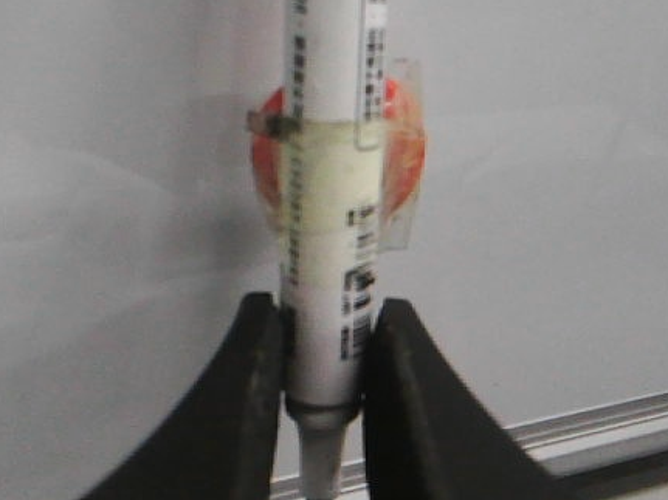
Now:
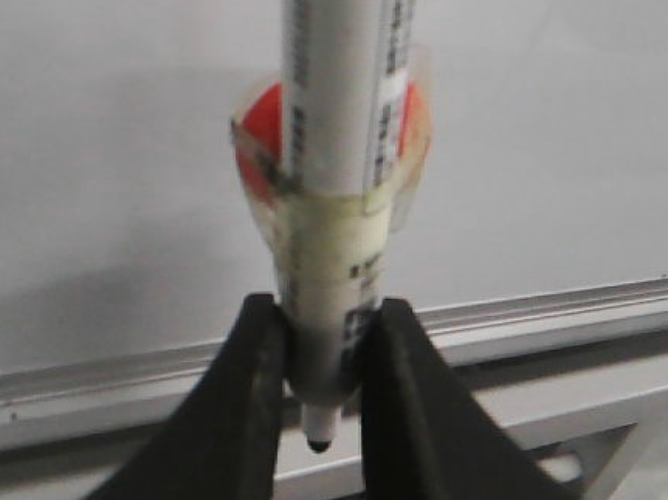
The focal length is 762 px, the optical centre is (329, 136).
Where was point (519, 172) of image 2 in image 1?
[606, 281]
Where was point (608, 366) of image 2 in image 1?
out of view
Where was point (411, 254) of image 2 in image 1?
[520, 366]
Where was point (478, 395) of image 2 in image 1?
out of view
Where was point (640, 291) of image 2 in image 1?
out of view
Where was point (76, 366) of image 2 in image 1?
out of view
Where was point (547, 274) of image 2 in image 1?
[653, 375]
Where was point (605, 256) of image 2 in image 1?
out of view
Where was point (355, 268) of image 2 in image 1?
moved
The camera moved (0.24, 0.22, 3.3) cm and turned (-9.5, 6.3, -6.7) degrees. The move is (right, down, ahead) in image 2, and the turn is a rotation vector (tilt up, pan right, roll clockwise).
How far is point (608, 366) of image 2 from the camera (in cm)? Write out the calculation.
In image 1: out of view, so can't triangulate
Estimated depth ~ 26.5 cm
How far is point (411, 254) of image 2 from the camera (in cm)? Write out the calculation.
In image 1: (520, 366)
Lens distortion: small
With the camera's turn undone = (520, 366) rotated by (9.5, -6.3, 6.7) degrees = (409, 245)
Disparity in y = 245 - 254 = -9 px, too small to triangulate
Estimated depth ~ 17.7 cm
